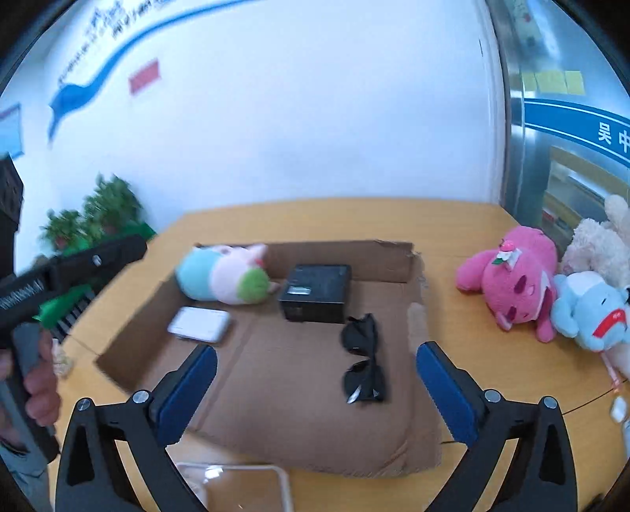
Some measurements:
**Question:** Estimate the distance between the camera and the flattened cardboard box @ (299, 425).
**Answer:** 0.260 m

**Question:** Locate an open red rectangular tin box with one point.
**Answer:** no open red rectangular tin box in this image

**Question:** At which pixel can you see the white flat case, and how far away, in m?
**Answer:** (199, 324), 0.387 m

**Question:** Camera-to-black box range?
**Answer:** 0.393 m

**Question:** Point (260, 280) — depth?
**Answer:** 0.404 m

